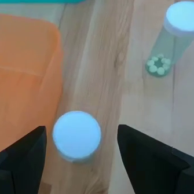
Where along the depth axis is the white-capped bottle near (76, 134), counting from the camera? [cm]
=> Roughly 10.0 centimetres.
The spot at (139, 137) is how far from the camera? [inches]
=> Roughly 3.6 inches.
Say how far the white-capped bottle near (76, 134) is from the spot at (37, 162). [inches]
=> Roughly 1.0 inches.
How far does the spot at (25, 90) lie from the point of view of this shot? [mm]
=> Roughly 176 millimetres.
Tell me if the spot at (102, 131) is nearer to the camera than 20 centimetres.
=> Yes.
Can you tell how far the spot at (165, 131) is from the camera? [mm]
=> Roughly 167 millimetres.
